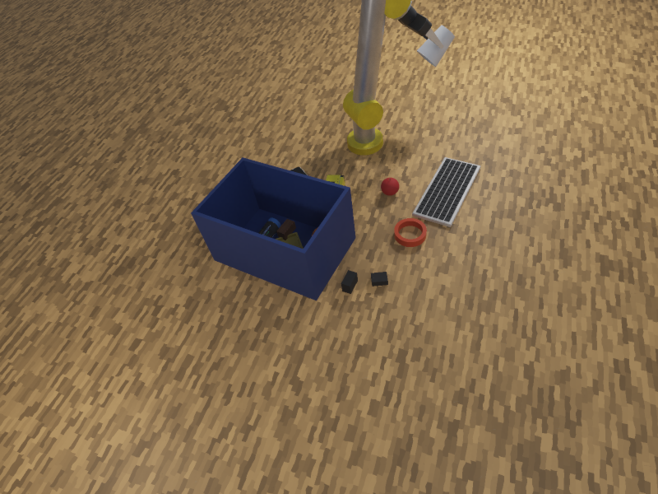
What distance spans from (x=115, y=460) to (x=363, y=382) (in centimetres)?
62.8

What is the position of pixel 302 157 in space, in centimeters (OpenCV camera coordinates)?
(-10.2, -34.1, 176.3)

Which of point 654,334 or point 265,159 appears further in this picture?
point 265,159

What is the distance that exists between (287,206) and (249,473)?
0.80m

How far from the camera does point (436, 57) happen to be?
1585mm

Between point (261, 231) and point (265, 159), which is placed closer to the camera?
point (261, 231)

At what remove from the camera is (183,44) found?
2.49 metres

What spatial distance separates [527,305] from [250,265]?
791 millimetres

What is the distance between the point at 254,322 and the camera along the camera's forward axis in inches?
51.88

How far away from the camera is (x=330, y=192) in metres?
1.35

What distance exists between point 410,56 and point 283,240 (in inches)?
47.26

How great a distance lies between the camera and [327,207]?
1.41 meters

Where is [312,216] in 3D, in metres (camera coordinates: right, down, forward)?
(-0.054, -0.097, 1.487)

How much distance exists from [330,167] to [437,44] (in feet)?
1.81

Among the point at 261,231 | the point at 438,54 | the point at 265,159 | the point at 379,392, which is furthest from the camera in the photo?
the point at 265,159

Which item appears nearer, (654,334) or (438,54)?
(654,334)

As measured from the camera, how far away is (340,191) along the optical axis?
52.05 inches

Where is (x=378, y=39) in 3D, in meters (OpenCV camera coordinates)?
(0.156, -0.649, 1.443)

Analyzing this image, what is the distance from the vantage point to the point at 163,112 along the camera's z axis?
2082 millimetres

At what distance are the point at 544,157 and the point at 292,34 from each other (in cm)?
147.3

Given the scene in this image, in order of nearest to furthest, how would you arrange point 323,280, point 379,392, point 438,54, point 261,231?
point 379,392
point 323,280
point 261,231
point 438,54

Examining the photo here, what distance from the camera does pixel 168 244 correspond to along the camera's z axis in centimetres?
155.2

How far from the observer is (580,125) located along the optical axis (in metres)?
1.70
